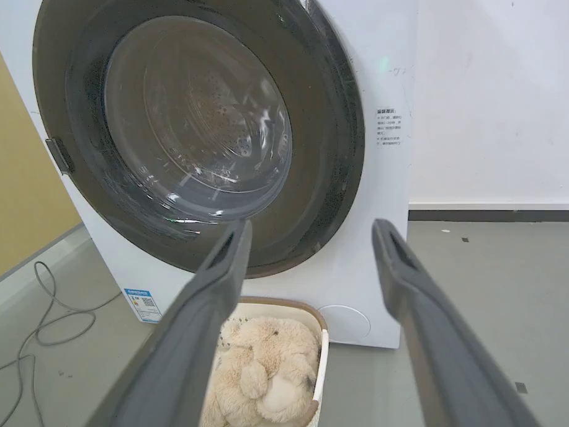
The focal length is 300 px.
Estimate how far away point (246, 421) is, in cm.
48.9
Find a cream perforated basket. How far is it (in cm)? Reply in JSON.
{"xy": [255, 307], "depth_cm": 59.7}
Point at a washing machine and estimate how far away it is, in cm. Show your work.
Position in the image: (219, 100)
Edges: (55, 168), (408, 168)
Apparent span = 408 - 55 = 353 px
Physical span ≈ 53.3 cm
Distance = focal length · physical span / apparent span = 300 · 53.3 / 353 = 45.3 cm
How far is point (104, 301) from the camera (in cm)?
87.4
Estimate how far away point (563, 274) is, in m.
0.75
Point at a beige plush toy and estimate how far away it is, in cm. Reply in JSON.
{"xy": [264, 377], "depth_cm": 47.5}
